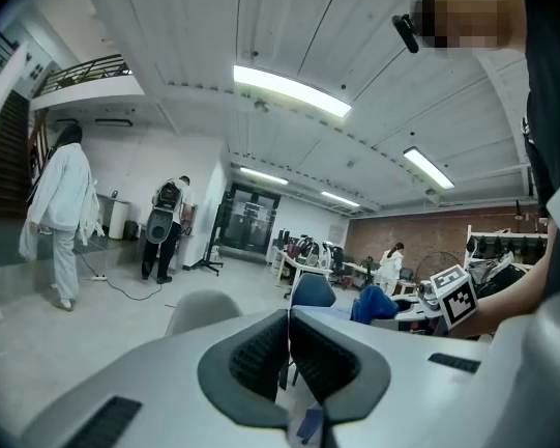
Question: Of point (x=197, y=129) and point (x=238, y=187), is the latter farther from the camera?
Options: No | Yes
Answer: Yes

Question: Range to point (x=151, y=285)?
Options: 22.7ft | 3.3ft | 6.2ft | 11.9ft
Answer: 6.2ft

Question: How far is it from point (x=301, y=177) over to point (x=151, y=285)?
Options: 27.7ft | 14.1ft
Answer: 14.1ft

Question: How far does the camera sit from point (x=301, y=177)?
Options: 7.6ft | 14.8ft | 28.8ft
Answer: 14.8ft

